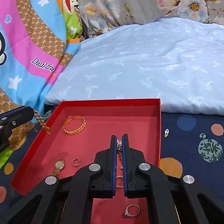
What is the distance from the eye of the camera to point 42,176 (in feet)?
0.799

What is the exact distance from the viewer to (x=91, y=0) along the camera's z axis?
2.593 feet

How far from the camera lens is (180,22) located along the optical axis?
2.294 ft

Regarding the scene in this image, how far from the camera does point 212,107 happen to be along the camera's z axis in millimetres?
241

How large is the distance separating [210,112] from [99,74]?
12.95 inches

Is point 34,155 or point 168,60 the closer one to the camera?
point 34,155

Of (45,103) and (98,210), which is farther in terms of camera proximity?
(45,103)

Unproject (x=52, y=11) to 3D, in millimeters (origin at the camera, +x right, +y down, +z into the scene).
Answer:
(-316, -506, 538)

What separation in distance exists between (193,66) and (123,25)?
738mm

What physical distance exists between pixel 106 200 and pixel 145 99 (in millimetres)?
200

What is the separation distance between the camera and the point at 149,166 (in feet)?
0.253

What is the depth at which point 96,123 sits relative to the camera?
12.76 inches

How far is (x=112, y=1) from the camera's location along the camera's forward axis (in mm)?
768

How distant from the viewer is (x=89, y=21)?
2.938 ft

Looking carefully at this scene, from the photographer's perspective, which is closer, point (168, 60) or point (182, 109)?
point (182, 109)

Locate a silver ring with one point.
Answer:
(132, 210)

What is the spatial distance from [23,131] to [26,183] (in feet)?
0.589

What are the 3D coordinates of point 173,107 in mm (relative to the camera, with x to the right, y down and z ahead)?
(130, -8, 278)
